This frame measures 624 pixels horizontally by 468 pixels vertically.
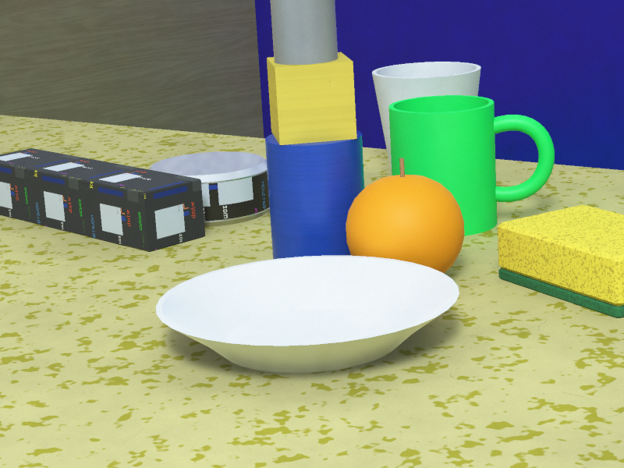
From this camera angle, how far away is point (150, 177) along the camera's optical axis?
3.089 feet

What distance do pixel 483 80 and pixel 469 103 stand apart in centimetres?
342.4

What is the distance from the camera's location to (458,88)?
1008mm

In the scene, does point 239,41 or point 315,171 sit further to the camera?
point 239,41

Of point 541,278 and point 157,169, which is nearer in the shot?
point 541,278

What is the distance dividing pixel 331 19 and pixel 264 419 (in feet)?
0.890

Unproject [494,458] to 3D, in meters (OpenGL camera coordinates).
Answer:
(0.072, -0.088, -0.573)

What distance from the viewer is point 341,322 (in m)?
0.738

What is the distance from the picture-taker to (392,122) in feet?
2.977

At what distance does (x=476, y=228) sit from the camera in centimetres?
90.6

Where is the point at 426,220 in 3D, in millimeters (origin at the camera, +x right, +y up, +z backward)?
(61, 7, -775)

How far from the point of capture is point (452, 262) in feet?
2.617

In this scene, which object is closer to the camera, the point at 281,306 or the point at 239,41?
the point at 281,306

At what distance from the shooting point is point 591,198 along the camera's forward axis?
0.979m

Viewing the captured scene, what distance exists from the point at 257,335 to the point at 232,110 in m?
4.182

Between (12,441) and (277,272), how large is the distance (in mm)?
205

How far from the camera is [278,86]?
80.7 centimetres
